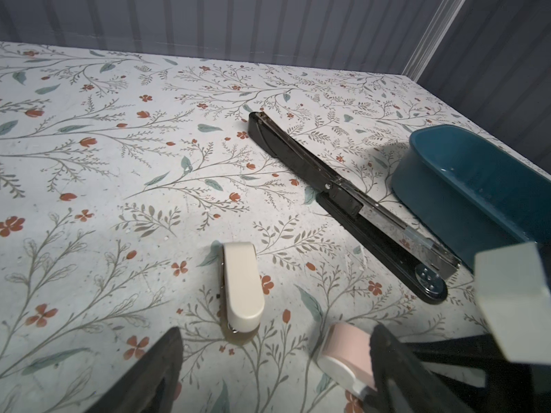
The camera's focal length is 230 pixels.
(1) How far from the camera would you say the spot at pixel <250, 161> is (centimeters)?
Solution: 28.8 centimeters from the camera.
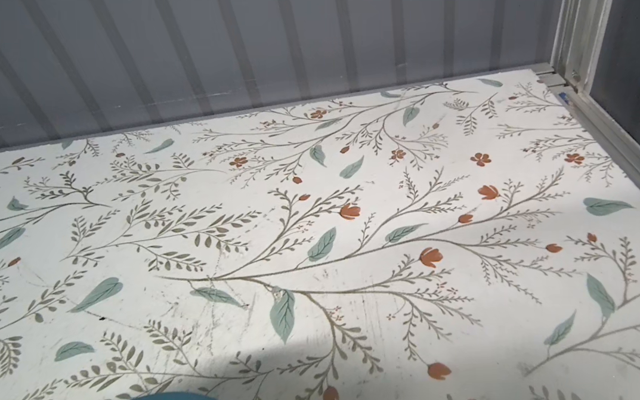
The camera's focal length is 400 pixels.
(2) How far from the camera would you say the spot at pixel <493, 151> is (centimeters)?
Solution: 32.2 centimeters from the camera.
